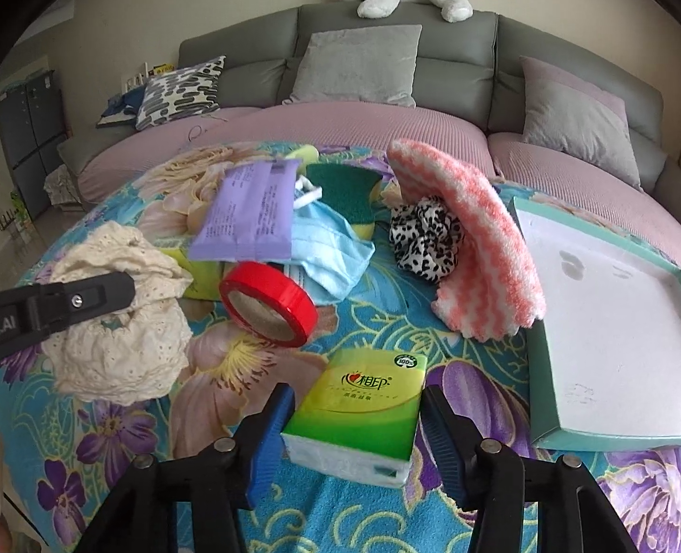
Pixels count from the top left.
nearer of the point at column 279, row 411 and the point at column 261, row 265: The point at column 279, row 411
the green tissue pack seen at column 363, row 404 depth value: 0.10 m
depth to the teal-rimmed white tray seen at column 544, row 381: 0.12 m
